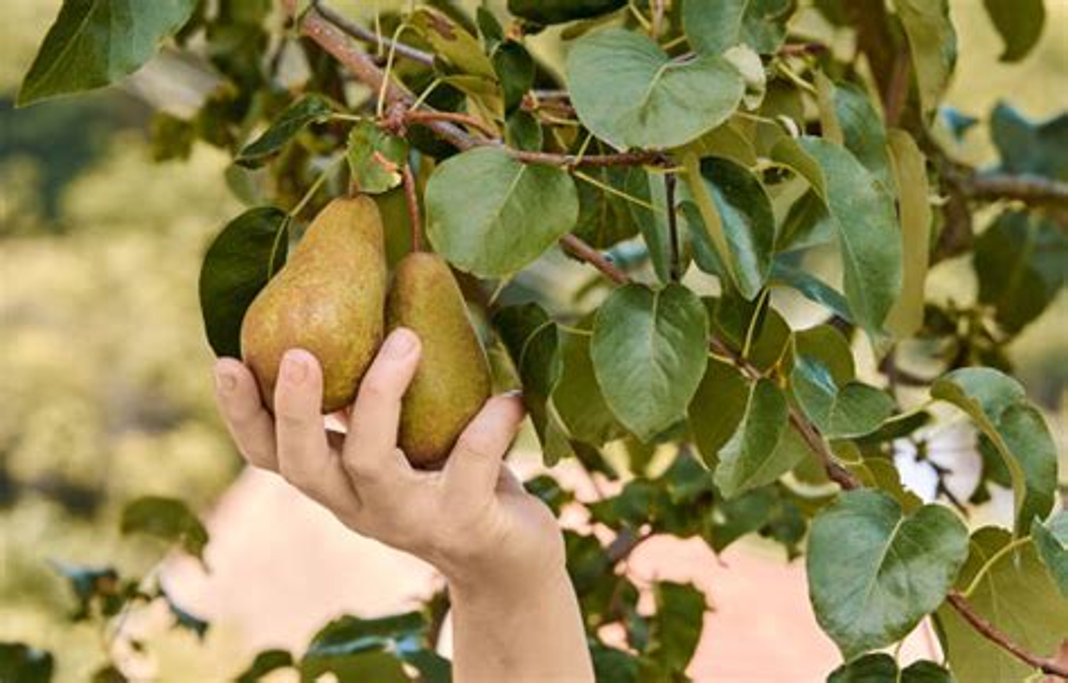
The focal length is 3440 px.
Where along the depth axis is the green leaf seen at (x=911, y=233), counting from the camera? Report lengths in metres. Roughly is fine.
approx. 1.65 m

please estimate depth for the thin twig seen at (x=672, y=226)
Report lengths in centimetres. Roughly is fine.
approx. 149 cm

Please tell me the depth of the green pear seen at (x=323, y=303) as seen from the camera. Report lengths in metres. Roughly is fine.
approx. 1.44 m

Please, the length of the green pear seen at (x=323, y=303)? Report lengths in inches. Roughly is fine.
approx. 4 in

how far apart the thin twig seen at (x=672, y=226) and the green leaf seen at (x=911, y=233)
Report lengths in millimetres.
approx. 197 mm

